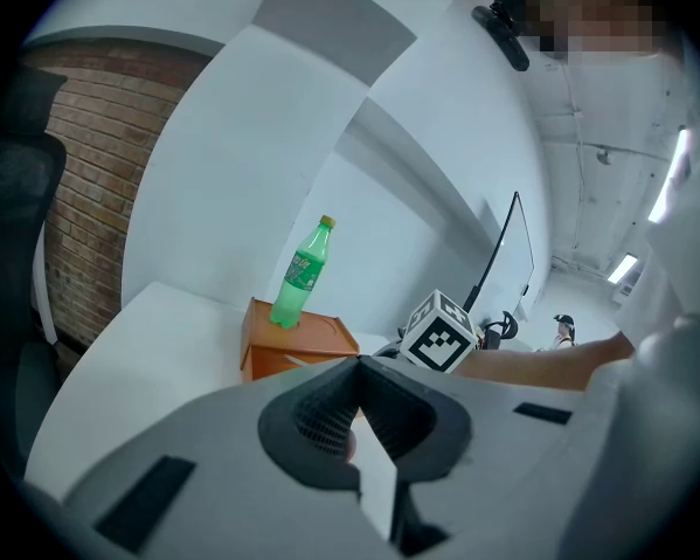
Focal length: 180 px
point (x=459, y=247) depth: 103 cm
point (x=429, y=175) depth: 67 cm
point (x=244, y=166)–point (x=415, y=172) distance: 70 cm
point (x=385, y=430) to point (x=497, y=292) dist: 121 cm
